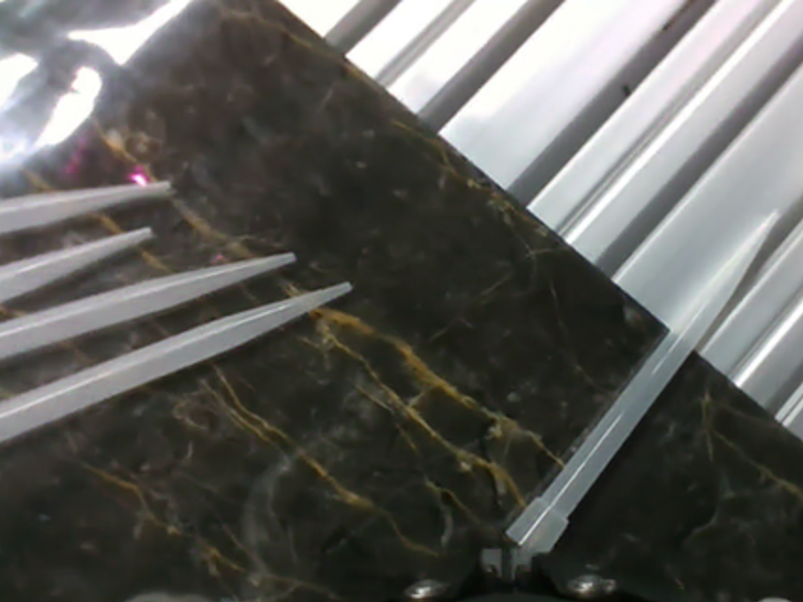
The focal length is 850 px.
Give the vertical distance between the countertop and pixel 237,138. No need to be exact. roughly 0cm
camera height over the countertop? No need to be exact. roughly 28cm
